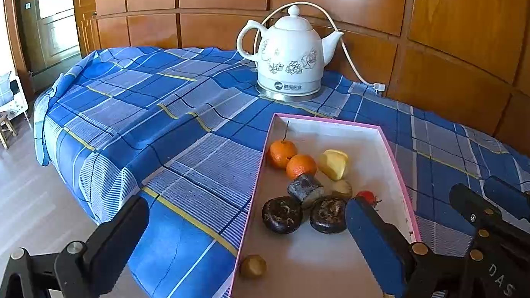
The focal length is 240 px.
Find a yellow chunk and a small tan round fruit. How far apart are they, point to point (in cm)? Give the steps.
Yellow chunk: pixel (332, 162), depth: about 30.1 cm
Small tan round fruit: pixel (253, 268), depth: about 18.1 cm
Difference in the image plane: about 13.4 cm
Depth difference = 30.1 - 18.1 = 12.0 cm
Total distance = sqrt(difference in the image plane^2 + depth difference^2) = sqrt(13.4^2 + 12.0^2) = 18.0 cm
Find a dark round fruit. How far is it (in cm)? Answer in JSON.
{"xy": [281, 214], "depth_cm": 22.8}
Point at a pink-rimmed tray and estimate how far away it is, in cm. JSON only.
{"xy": [317, 275], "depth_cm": 19.1}
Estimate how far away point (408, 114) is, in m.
0.472
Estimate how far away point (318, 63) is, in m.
0.469
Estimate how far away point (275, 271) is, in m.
0.197
